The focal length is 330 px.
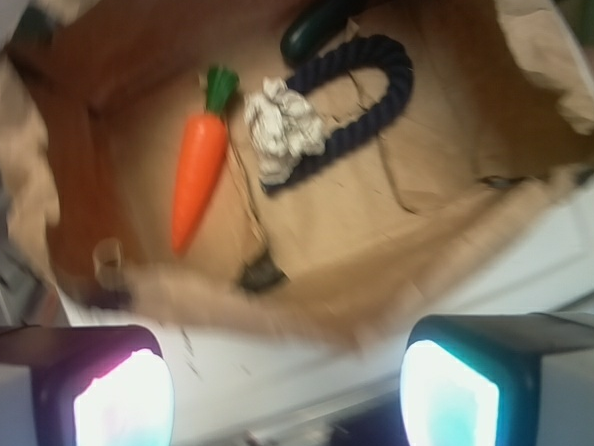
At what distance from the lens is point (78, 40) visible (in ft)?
0.56

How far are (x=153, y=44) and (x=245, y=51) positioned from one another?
6.8 centimetres

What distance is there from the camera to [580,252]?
232 mm

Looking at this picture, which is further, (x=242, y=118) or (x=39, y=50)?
(x=242, y=118)

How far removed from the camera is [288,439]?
0.22 metres

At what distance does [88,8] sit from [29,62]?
0.146 ft

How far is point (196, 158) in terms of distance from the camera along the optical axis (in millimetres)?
219

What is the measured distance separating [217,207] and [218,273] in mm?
48

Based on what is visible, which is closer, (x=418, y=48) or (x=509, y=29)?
(x=509, y=29)

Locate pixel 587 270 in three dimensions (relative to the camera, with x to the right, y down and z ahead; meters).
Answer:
(0.210, 0.034, 0.231)

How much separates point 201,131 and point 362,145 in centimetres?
11.4

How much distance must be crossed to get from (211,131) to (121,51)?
75mm

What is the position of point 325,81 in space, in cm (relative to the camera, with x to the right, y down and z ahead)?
(2.2, -10.6, 24.9)

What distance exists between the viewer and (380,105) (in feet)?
0.78

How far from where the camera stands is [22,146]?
156 mm

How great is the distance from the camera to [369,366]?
227mm

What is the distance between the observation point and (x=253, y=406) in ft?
0.74

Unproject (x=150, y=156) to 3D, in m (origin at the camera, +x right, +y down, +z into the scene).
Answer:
(-0.109, -0.050, 0.239)

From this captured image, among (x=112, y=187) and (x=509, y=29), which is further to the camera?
(x=112, y=187)

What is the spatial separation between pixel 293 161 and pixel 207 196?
2.60 inches

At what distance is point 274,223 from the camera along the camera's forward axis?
23.8cm
